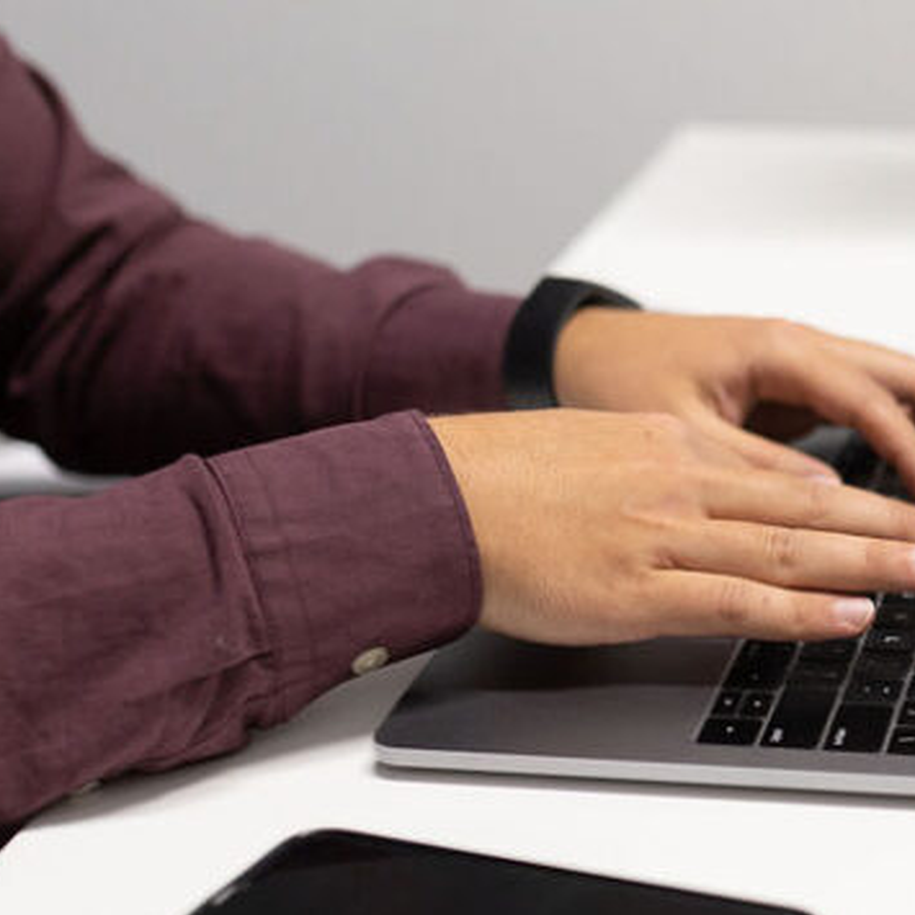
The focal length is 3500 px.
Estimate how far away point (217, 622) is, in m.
0.872
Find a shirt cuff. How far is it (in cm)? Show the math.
Location: (351, 550)
Edge pixels: (338, 684), (364, 421)
Apparent size = √((364 − 338)² + (684 − 421)²) = 264 px
Physical size ≈ 6.7 cm
Distance = focal length × physical size / apparent size = 3500 × 6.7 / 264 = 88.8 cm
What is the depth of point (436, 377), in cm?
114.8
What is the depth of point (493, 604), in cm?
90.9
